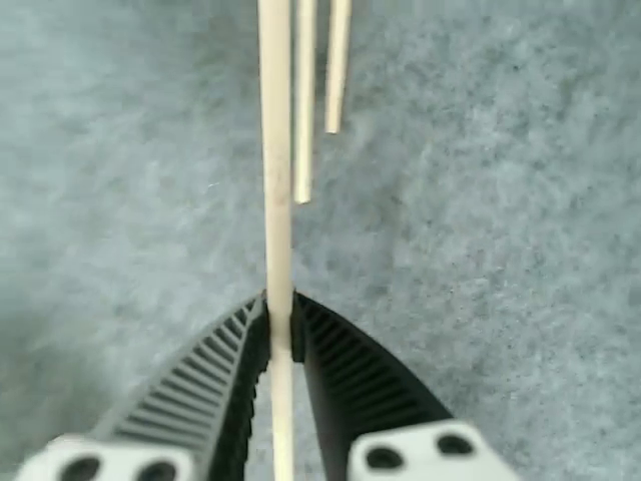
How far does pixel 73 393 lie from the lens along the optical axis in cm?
23.4

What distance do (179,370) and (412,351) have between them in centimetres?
14.6

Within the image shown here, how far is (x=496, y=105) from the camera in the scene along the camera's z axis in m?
0.182

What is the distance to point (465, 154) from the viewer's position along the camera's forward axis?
7.43 inches

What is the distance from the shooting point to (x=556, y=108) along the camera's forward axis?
0.596 ft

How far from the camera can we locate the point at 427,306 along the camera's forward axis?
0.687 feet

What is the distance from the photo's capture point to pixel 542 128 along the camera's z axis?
7.25 inches

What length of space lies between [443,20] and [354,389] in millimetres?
147

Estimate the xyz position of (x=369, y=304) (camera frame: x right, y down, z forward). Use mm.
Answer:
(23, 29, 210)

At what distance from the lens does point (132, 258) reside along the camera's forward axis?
0.211 metres

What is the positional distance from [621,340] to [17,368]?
296 millimetres

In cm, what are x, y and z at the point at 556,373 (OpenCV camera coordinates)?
(11.3, 6.3, 21.6)

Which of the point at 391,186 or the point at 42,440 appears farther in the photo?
the point at 42,440

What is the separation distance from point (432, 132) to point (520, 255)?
0.068 meters

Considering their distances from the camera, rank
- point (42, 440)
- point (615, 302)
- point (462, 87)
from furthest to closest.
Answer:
point (42, 440) > point (615, 302) > point (462, 87)

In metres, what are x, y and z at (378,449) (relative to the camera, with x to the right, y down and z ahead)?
(0.009, 0.033, 0.072)

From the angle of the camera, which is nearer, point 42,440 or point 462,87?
point 462,87

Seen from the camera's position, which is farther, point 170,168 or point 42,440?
point 42,440

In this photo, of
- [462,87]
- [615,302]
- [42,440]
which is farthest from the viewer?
[42,440]

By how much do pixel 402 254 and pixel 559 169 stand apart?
73 mm

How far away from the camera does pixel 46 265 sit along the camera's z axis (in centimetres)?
21.5

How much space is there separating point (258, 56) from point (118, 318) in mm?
139

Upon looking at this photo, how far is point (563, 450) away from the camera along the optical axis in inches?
8.93
